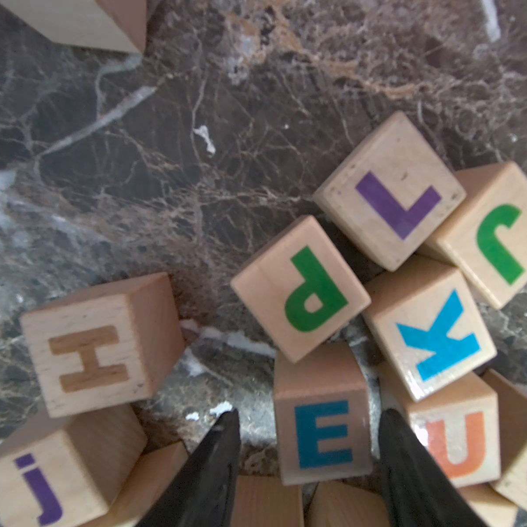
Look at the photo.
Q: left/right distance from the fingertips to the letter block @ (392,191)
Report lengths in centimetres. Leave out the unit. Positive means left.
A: -2.4
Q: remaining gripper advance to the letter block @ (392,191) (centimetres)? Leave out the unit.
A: 1.7
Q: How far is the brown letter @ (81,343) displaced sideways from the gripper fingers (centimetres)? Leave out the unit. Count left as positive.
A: 6.1
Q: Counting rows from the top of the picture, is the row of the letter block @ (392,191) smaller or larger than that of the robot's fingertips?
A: smaller
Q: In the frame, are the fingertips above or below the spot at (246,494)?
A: above
